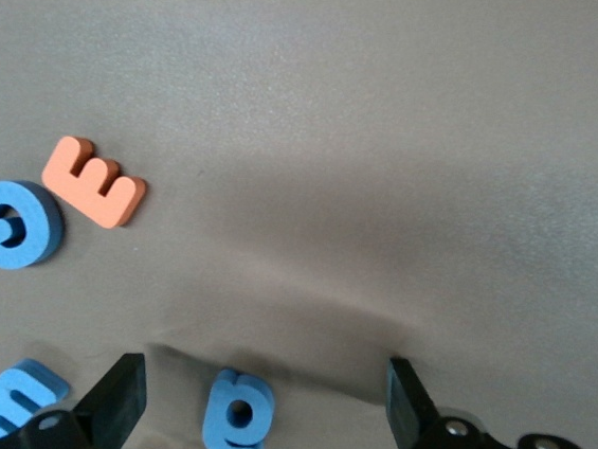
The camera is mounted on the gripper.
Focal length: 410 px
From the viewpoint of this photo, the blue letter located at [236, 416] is 15 centimeters away.
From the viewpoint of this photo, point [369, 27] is 13 centimeters away.
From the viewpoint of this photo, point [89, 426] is 11 centimeters away.
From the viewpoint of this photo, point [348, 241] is 14 centimeters away.
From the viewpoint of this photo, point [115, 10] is 13 centimeters away.
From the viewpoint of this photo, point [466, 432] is 10 centimeters away.
